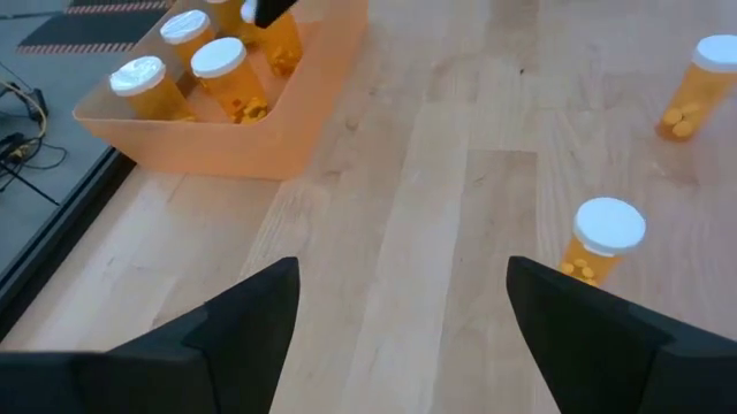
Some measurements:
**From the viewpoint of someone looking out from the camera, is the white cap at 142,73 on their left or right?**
left

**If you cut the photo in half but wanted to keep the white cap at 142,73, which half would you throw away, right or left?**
right

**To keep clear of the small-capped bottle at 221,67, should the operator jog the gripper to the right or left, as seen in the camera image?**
right

